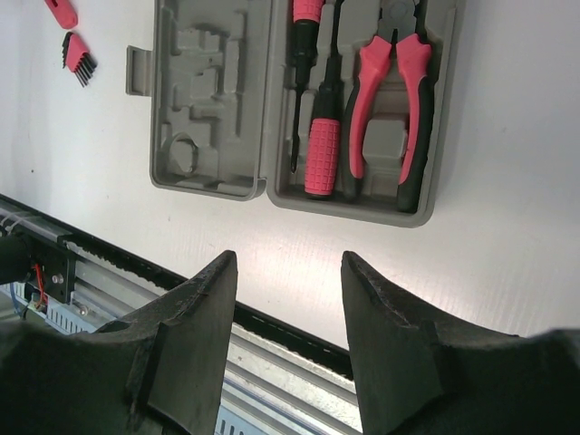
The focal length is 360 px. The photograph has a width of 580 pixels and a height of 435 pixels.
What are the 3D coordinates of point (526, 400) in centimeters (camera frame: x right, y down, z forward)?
(2.6, 2.0, 3.9)

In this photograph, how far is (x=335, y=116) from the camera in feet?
0.808

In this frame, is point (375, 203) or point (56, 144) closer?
point (375, 203)

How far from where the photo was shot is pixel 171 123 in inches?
12.94

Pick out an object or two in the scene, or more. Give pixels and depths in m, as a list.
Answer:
- trays [207,187]: 0.306 m

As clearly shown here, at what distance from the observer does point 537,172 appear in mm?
210

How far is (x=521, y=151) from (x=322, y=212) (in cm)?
13.0

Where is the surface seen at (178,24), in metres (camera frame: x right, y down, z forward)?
(-0.104, -0.176, 0.320)

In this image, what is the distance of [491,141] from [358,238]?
109mm

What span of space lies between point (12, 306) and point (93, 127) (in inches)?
13.54

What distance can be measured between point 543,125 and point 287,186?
0.168 metres

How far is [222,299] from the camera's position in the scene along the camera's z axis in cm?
11.2

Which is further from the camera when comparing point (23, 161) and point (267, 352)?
point (23, 161)

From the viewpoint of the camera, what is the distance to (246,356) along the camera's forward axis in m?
0.328

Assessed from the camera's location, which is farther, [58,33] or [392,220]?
[58,33]

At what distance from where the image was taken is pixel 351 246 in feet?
0.885

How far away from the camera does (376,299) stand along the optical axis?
3.66 inches

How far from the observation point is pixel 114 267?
40.5cm
